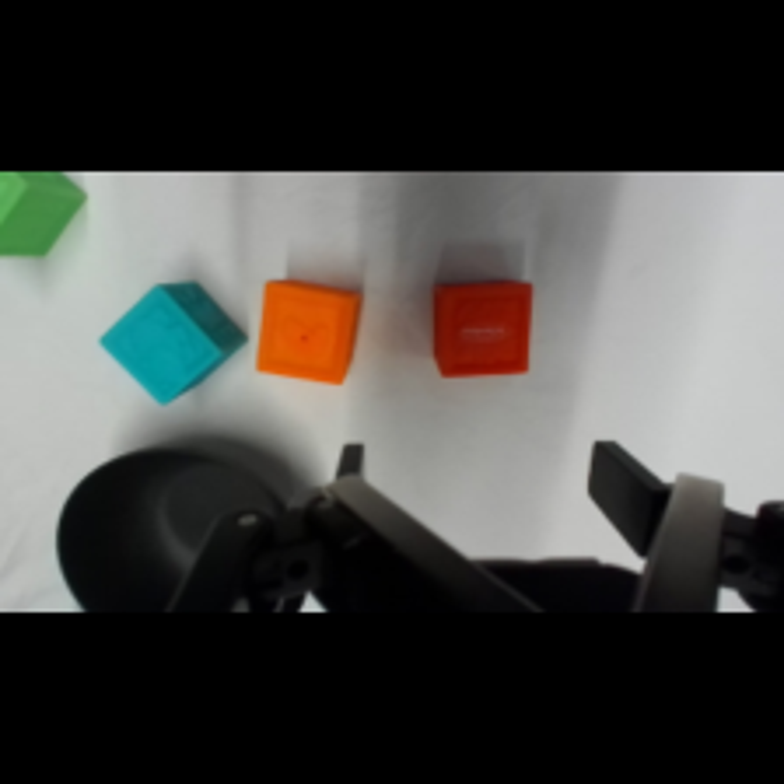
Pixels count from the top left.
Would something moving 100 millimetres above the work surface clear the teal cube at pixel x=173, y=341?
yes
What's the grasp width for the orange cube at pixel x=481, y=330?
55 millimetres
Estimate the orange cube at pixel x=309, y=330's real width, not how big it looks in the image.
55 millimetres
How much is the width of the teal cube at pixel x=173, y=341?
70 millimetres
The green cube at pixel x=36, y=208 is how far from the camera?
258 millimetres
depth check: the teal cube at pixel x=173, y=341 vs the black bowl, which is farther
the black bowl
